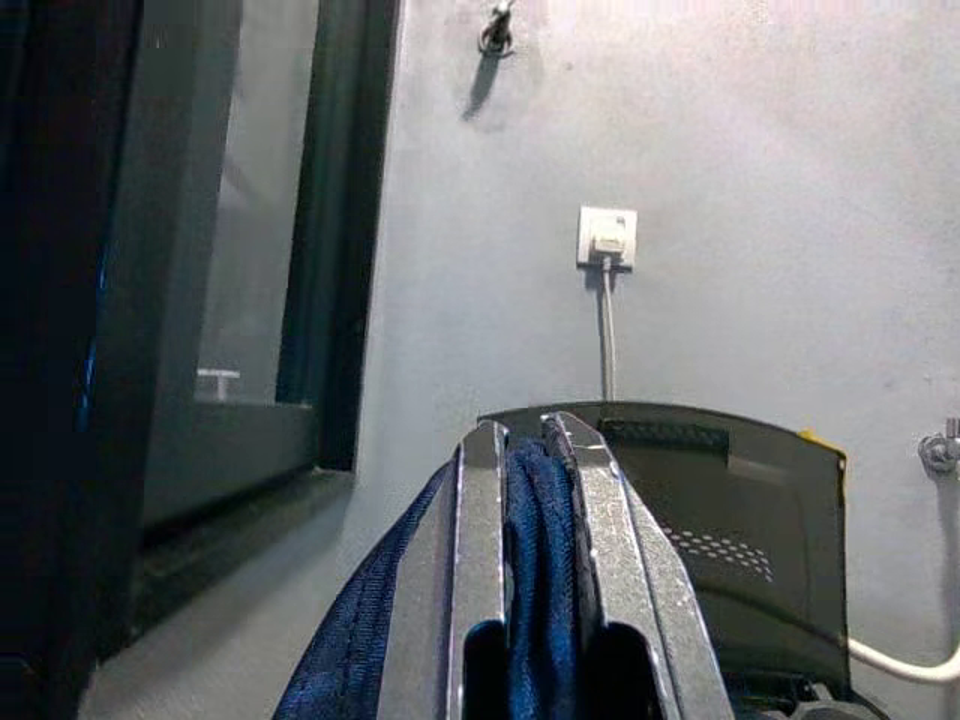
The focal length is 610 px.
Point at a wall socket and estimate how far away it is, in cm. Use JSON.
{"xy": [608, 236], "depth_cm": 91.5}
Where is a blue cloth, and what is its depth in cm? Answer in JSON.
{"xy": [536, 570], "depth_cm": 7.8}
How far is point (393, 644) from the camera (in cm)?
6.5
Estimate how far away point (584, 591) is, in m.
0.073
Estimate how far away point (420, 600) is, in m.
0.069
